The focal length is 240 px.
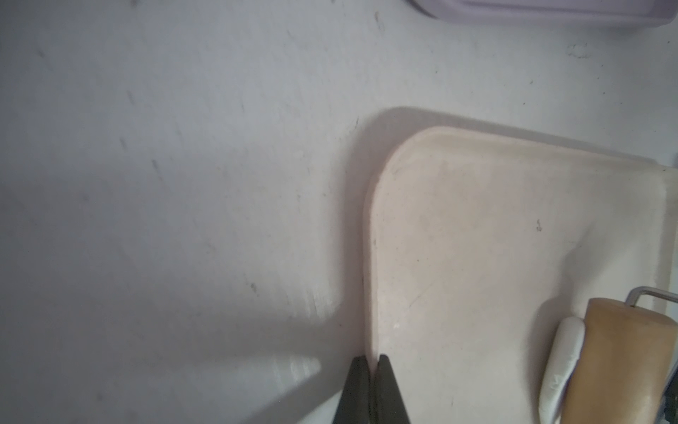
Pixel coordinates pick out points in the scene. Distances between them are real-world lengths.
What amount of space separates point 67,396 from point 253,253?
55mm

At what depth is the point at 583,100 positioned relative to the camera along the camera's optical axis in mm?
155

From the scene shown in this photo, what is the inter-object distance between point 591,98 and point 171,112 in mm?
239

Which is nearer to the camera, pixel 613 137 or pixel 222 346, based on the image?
pixel 222 346

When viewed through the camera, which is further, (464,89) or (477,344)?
(477,344)

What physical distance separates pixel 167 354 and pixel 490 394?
17.4cm

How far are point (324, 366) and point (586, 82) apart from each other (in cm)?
22.3

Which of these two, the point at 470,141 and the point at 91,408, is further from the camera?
the point at 470,141

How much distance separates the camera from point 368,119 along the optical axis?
0.269 feet

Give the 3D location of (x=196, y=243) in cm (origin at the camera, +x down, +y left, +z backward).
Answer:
(0.8, 4.3, -6.9)

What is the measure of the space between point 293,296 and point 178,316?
3.4 centimetres

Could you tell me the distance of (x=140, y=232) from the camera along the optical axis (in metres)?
0.063

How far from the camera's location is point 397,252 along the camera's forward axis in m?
0.094

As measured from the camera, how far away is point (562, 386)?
16.7cm

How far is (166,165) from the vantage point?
64 millimetres

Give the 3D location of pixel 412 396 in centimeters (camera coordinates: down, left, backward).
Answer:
(7.9, -3.2, -11.1)

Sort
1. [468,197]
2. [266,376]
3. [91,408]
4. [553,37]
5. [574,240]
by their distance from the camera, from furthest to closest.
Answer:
[574,240] > [553,37] > [468,197] > [266,376] > [91,408]

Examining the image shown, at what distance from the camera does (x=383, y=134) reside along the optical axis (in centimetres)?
8.4

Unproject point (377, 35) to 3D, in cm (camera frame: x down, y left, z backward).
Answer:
(-5.7, -1.1, -8.1)

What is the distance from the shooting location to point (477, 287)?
0.124 meters

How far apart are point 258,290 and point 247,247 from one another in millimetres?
15

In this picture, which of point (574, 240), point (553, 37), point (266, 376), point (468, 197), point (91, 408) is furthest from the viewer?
point (574, 240)

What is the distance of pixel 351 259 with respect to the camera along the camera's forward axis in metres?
0.088
